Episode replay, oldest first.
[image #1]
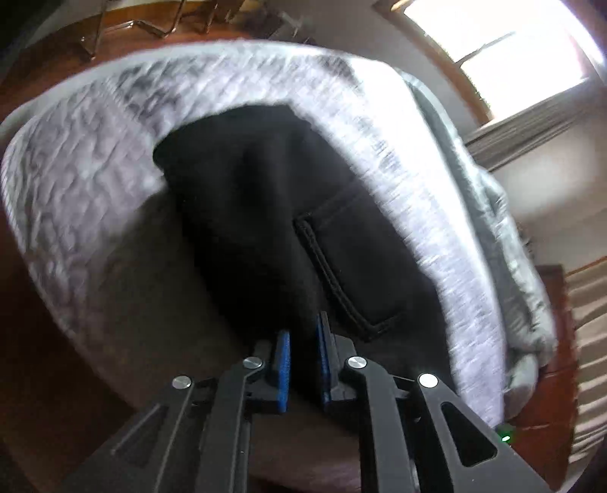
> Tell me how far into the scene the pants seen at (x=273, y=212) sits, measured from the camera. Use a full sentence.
Relative to the camera, the pants seen at (x=273, y=212) sit at a depth of 12.6 cm.
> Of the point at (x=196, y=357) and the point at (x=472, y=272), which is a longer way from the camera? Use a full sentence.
Depth comparison of the point at (x=196, y=357) and the point at (x=472, y=272): the farther is the point at (x=472, y=272).
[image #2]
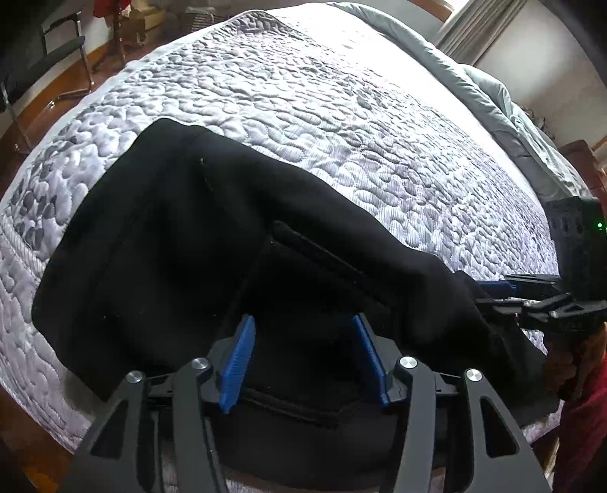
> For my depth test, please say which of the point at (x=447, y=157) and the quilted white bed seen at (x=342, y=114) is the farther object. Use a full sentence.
From the camera's viewpoint, the farther of the point at (x=447, y=157) and the quilted white bed seen at (x=342, y=114) is the point at (x=447, y=157).
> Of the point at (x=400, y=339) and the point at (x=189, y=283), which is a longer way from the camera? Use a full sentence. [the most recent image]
Between the point at (x=189, y=283) and the point at (x=400, y=339), the one that lies farther from the camera is the point at (x=400, y=339).
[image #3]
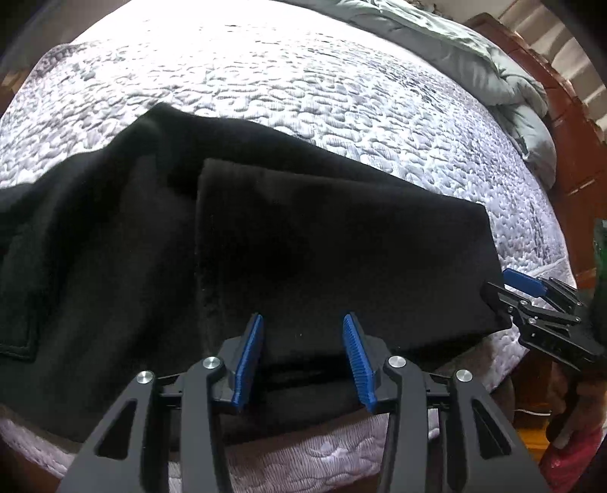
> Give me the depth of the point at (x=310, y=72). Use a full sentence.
In camera coordinates, the point at (x=310, y=72) has a depth of 23.3 cm.
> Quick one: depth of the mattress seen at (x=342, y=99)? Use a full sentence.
The camera is separated from the mattress seen at (x=342, y=99) by 22.5 cm.
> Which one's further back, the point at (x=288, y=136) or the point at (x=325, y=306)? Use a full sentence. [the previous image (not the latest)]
Of the point at (x=288, y=136) and the point at (x=325, y=306), the one with the larger depth is the point at (x=288, y=136).
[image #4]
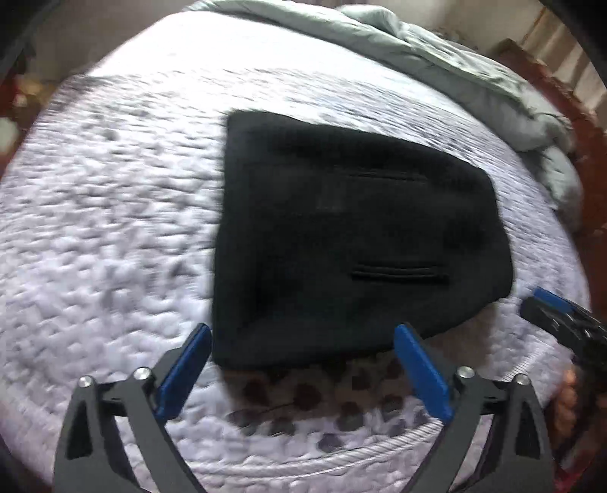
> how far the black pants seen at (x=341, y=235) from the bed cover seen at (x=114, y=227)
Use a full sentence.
The distance of the black pants seen at (x=341, y=235) from the bed cover seen at (x=114, y=227) is about 19.8 cm.
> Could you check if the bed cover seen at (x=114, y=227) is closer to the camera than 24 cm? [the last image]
yep
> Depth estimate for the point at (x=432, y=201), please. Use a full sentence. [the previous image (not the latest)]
The camera is separated from the point at (x=432, y=201) by 17.3 cm.
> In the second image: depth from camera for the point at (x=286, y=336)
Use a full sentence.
In camera coordinates, the point at (x=286, y=336) has a depth of 12.1 cm.
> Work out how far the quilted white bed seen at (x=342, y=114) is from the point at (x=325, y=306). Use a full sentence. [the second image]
The distance separating the quilted white bed seen at (x=342, y=114) and the point at (x=325, y=306) is roughly 23.2 cm.
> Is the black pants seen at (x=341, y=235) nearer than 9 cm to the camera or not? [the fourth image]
nope
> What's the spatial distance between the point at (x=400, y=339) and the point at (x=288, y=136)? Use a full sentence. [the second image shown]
In the real scene, the point at (x=400, y=339) and the point at (x=288, y=136) are separated by 19.2 cm, point to point.
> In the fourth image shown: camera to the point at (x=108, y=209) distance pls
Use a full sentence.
Measured from the camera, the point at (x=108, y=209) is 16.4 cm away.
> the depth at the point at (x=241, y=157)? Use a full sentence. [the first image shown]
The photo places the point at (x=241, y=157) at a depth of 13.2 cm.
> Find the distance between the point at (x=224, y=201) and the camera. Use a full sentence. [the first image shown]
From the lens, the point at (x=224, y=201) is about 12.5 cm away.
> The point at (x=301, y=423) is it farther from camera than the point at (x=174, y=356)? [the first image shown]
yep
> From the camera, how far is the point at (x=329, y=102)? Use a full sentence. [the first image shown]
The camera depth at the point at (x=329, y=102) is 36.7 cm.
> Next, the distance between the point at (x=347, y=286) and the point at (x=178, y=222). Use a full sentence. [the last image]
In the real scene, the point at (x=347, y=286) and the point at (x=178, y=222) are separated by 14.8 cm, point to point.
